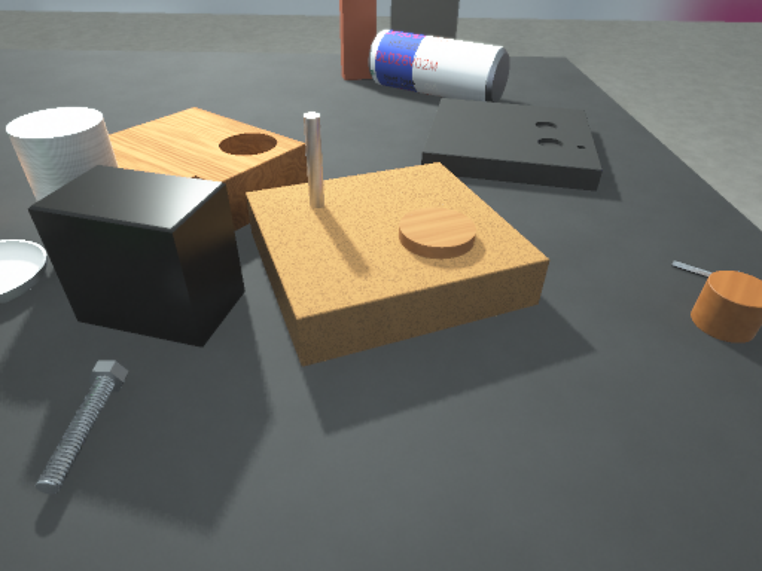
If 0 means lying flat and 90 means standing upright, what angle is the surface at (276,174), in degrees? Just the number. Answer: 90
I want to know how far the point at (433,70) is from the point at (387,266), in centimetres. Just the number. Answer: 32.4
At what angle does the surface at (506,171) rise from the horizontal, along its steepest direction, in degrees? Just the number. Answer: 90
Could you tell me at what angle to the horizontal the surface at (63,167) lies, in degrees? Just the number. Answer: 90
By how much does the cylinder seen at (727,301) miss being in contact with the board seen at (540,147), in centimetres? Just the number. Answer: 12.8
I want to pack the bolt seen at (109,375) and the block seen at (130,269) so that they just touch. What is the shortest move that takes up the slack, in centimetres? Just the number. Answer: 2.5
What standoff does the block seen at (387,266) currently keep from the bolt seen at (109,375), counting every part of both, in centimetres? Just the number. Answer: 7.0
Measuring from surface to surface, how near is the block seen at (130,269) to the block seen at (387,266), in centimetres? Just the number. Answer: 1.4
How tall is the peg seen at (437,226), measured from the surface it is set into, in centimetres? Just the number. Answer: 0.7
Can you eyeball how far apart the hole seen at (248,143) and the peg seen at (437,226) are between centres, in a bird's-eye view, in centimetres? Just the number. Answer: 15.3
